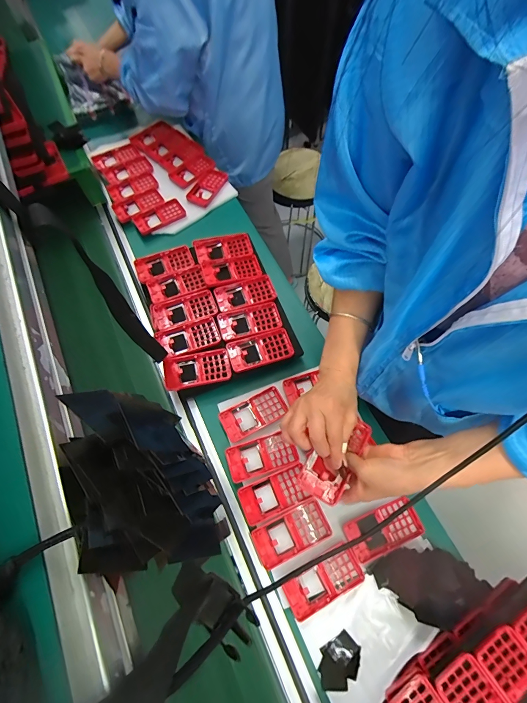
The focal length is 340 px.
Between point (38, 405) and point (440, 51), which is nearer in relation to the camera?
point (38, 405)

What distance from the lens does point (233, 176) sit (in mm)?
1076

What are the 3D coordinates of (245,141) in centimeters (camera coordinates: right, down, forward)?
(-5.2, -61.5, 98.7)

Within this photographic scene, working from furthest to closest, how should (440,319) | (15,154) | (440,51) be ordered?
(15,154)
(440,319)
(440,51)

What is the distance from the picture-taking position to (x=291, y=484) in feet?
1.927

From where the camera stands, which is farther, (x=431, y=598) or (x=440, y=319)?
(x=431, y=598)

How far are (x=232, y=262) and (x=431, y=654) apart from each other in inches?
29.47

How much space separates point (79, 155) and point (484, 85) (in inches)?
36.46

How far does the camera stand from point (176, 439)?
0.590 ft

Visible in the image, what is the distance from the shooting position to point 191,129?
3.346 ft

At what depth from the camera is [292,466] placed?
1.960 feet

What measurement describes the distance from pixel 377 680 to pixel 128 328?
624 millimetres

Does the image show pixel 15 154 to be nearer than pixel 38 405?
No

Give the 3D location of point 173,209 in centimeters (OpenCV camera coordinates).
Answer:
(-23.2, -36.5, 86.5)

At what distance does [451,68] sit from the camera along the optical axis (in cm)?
22.2

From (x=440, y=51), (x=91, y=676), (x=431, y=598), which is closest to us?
(x=91, y=676)

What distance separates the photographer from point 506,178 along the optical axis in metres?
0.202

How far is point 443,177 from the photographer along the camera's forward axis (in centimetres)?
28.4

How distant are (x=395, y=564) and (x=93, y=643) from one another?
514mm

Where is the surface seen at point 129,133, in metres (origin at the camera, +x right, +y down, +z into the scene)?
(-0.421, -0.685, 1.057)

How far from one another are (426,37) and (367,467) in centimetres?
40.8

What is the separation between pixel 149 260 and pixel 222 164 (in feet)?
1.595

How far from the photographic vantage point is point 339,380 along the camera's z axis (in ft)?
1.498
